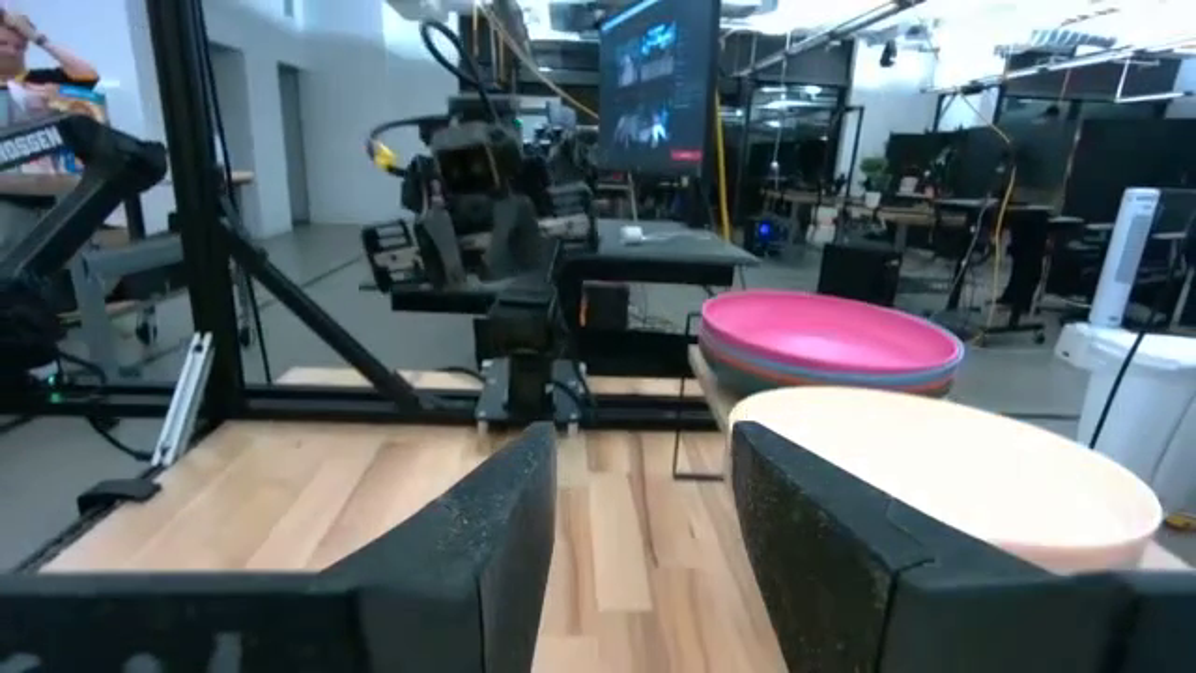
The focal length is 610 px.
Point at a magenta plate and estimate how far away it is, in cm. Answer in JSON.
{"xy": [834, 337], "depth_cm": 52.9}
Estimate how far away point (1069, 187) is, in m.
3.704
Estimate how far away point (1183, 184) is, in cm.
372.1
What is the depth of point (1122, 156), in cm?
370.5
